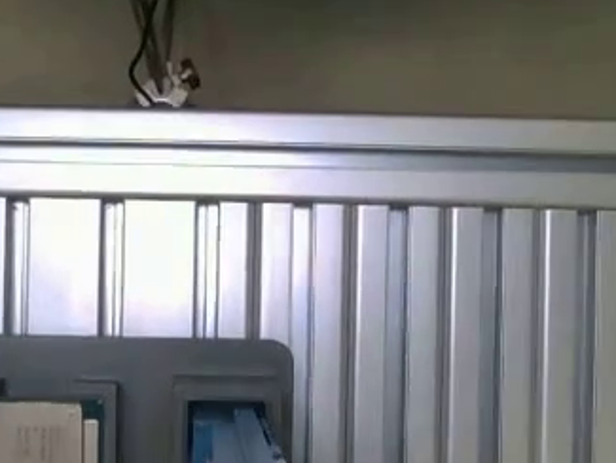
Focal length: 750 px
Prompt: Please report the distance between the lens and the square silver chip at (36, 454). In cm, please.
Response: ~26.6 centimeters

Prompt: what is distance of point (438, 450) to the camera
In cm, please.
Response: ~31.3 centimeters

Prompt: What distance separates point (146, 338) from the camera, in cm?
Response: ~29.2 centimeters

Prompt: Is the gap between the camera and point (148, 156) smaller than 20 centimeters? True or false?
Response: False

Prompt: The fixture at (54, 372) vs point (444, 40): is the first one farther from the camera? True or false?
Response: False

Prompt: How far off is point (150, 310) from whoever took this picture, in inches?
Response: ~11.8 inches

